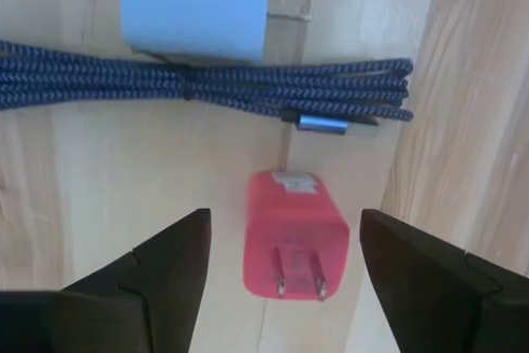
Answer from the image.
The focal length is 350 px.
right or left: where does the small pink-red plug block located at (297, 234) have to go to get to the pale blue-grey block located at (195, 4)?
Left
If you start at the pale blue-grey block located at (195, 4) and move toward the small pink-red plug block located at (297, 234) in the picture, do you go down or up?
Down
